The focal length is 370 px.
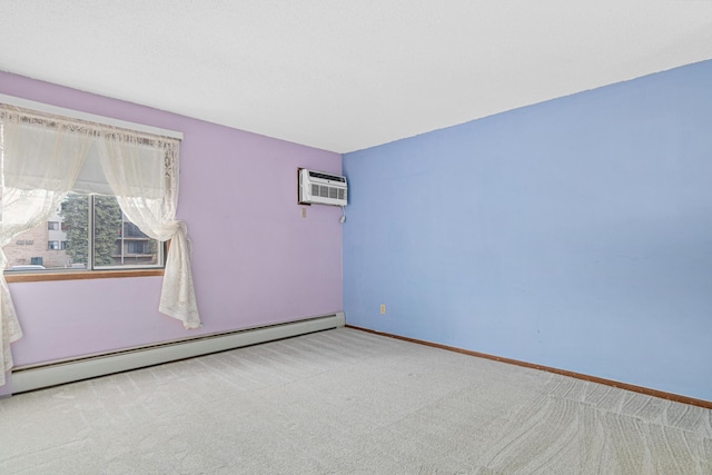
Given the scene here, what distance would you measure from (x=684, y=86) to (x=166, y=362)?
16.6 feet

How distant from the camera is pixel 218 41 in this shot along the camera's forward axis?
2434 millimetres

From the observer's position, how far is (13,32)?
2.33 m

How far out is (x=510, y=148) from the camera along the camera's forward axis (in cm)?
371

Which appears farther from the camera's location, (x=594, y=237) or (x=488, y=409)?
(x=594, y=237)

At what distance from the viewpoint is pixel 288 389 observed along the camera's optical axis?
2.99 metres

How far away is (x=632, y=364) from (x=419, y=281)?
2.15 meters

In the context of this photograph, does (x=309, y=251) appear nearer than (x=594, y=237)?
No

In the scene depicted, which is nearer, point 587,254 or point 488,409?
point 488,409

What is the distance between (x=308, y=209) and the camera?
16.4 ft

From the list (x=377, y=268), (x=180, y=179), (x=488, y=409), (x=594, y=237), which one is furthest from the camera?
(x=377, y=268)

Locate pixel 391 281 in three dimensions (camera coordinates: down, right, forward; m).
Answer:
(0.58, 0.46, 4.79)

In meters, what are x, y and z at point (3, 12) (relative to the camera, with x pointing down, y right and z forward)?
(-1.30, -2.04, 2.12)

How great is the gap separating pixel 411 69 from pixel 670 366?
9.96 ft

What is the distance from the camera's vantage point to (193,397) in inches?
112

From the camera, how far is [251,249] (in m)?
4.41

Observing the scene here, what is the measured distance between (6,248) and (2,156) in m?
0.74

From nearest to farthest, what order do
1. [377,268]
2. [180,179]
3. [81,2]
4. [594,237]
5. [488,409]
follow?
1. [81,2]
2. [488,409]
3. [594,237]
4. [180,179]
5. [377,268]

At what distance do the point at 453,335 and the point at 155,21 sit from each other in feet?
12.6

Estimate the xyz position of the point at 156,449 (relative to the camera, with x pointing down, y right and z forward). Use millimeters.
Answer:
(1223, -1149, 2111)

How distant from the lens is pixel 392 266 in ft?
15.7

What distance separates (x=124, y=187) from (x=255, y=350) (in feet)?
6.98

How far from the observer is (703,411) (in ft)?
8.53
